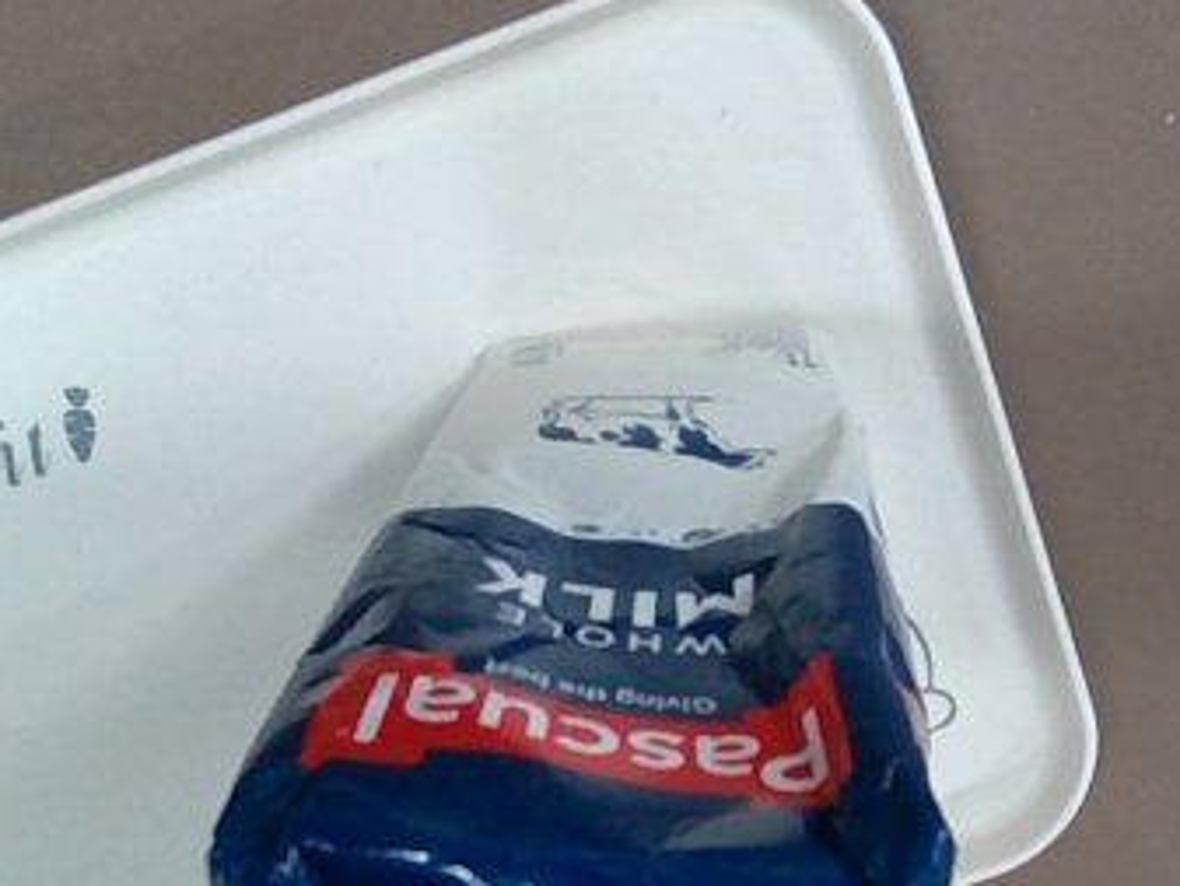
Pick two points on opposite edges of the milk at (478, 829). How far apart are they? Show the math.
True size ≈ 6.4 cm
Endpoints: (215, 829), (950, 829)
Size in the image = 950 - 215 = 735 px
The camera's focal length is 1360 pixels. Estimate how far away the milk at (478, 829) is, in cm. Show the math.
Distance = focal length * true size / size in the image = 1360 * 6.4 / 735 = 11.8 cm
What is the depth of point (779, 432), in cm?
21.8
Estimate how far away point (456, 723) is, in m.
0.127
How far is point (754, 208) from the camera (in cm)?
28.6
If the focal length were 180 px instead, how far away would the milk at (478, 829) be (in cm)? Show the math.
Distance = focal length * true size / size in the image = 180 * 6.4 / 735 = 1.6 cm
